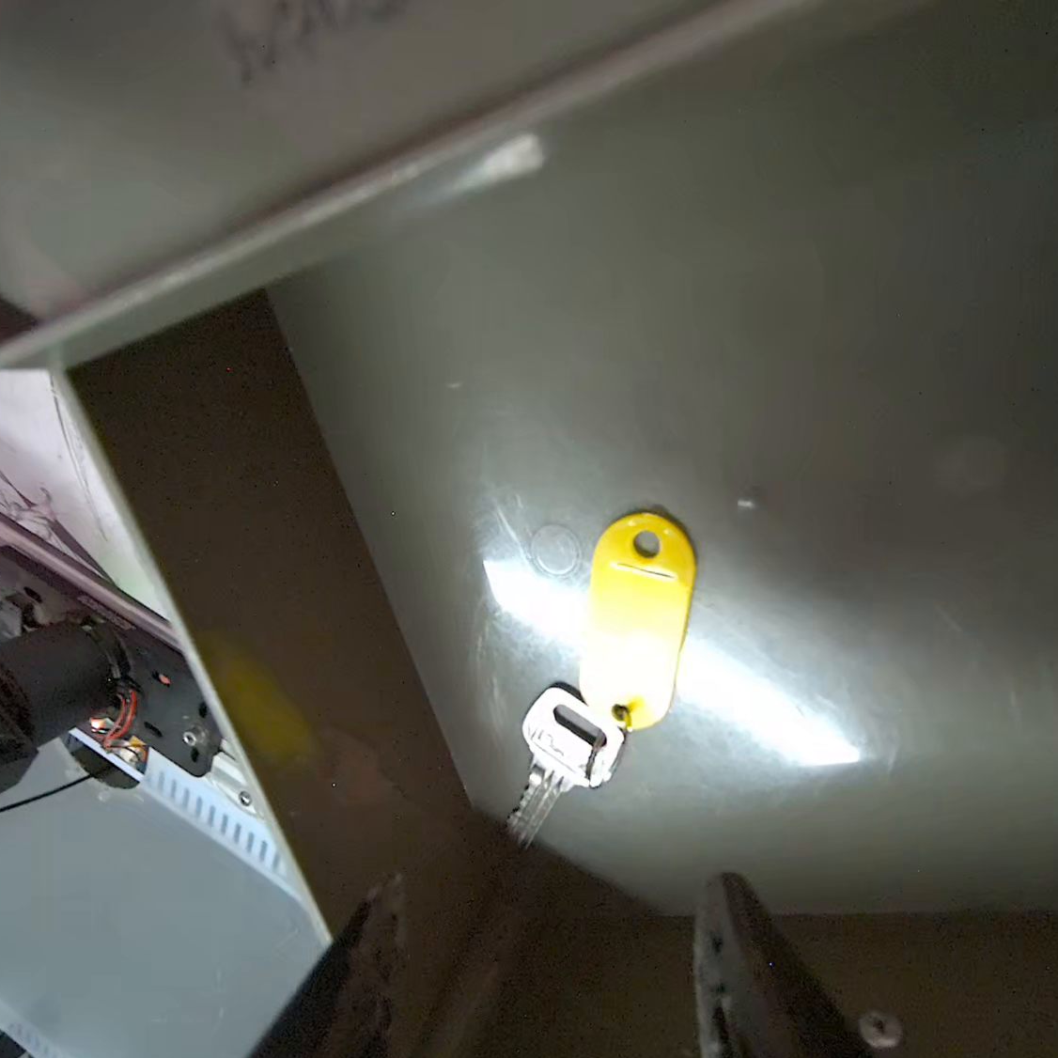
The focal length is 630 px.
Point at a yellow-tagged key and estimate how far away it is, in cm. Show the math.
Pixel: (644, 566)
Edges: (619, 720), (652, 513)
Size in the image = √((652 − 619)² + (720 − 513)²) = 210 px
Actual size ≈ 4.7 cm
Depth = focal length × actual size ÷ size in the image = 630 × 4.7 ÷ 210 = 14.1 cm
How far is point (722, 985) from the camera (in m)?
0.09
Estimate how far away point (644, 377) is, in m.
0.13
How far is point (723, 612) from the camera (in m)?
0.14
